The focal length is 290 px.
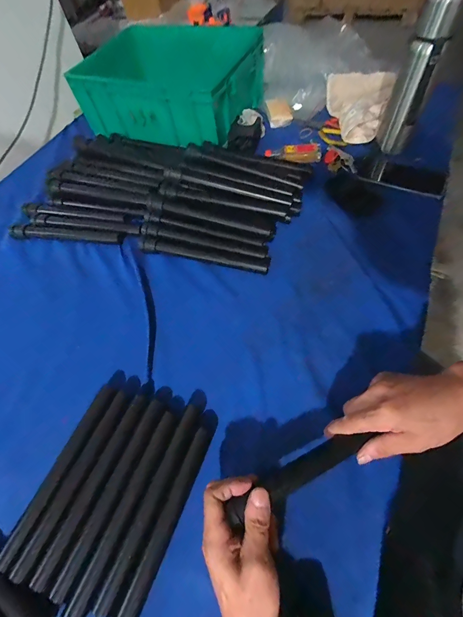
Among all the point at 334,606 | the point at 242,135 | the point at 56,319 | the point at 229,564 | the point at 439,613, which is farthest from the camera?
the point at 242,135

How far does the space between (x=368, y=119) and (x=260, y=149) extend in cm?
24.9

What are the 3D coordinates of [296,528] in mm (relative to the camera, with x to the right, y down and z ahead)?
(74, 252, 329)

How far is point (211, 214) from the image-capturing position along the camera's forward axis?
21.81 inches

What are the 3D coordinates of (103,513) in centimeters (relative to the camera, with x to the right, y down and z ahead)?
(-15.2, 24.4, 34.3)

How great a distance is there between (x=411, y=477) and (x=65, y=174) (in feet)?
2.90

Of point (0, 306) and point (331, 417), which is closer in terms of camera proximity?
point (331, 417)

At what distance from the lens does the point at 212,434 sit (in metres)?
0.38

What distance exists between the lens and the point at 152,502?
34.8cm

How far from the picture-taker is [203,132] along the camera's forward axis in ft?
2.16

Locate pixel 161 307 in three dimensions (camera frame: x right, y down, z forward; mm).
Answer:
(-123, -2, 507)

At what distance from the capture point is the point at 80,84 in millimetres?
690

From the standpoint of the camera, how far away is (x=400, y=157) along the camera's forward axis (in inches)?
25.66

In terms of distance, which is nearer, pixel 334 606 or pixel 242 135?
pixel 334 606

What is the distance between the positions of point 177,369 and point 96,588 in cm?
25.4

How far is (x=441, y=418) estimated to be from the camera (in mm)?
283

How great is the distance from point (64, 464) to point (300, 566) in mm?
306

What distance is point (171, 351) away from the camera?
0.46 m

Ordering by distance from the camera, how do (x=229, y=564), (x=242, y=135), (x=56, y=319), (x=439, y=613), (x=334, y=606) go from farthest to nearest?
(x=242, y=135)
(x=56, y=319)
(x=439, y=613)
(x=334, y=606)
(x=229, y=564)

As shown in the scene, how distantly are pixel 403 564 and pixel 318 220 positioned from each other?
1.781ft

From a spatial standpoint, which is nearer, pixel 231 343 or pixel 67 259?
pixel 231 343

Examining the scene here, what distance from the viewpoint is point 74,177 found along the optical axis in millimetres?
650

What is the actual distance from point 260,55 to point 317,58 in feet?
0.58
